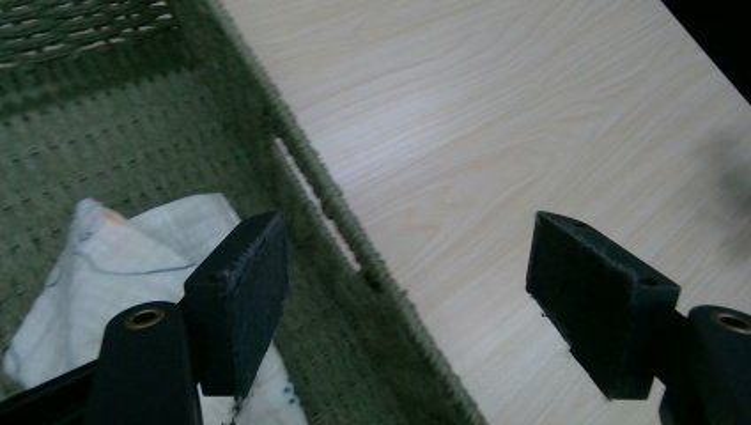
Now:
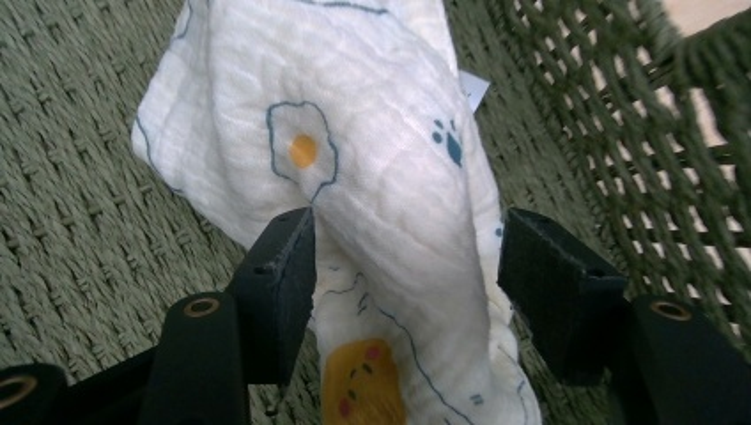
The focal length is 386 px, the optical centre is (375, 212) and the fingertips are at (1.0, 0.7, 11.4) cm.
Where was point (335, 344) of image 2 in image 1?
out of view
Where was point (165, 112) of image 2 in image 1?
[34, 340]
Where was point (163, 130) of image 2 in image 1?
[32, 354]
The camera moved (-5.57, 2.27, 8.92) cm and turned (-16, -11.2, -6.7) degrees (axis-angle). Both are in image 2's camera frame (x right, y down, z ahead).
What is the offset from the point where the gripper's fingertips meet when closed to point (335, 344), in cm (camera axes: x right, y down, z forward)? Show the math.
Same point in image 1: out of view, so can't triangulate
Depth by eye ≈ 10.6 cm
Right of the camera = (x − centre x) × depth / focal length = (335 − 375) × 10.6 / 386 = -1.1 cm
Down from the camera = (y − centre y) × depth / focal length = (344 − 212) × 10.6 / 386 = 3.6 cm
From the fingertips = (right, down, depth) − fingertips = (-1.1, 3.6, 10.6) − (1.0, 0.7, 11.4) = (-2.1, 2.9, -0.8) cm
If I closed now, would that point be between the fingertips? no
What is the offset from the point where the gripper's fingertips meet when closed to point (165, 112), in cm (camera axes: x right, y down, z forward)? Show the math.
Same point in image 1: (34, 340)
Lens distortion: small
Without the rotation = (34, 340) rotated by (16, 11.2, 6.7) degrees = (154, 189)
Parallax in y = 189 − 112 = 77 px
Pixels from centre = 189 − 212 = -23 px
Depth = (focal length × move down − pixels from centre × move ahead) / parallax = (386 × 2.27 − (-23) × 8.92) / 77 = (876.22 − (-205.16)) / 77 = 1081.38 / 77 = 14.0 cm
Right of the camera = (x − centre x) × depth / focal length = (165 − 375) × 14.0 / 386 = -7.6 cm
Down from the camera = (y − centre y) × depth / focal length = (112 − 212) × 14.0 / 386 = -3.6 cm
From the fingertips = (right, down, depth) − fingertips = (-7.6, -3.6, 14.0) − (1.0, 0.7, 11.4) = (-8.6, -4.3, 2.6) cm
If I closed now, would that point be between the fingertips? no
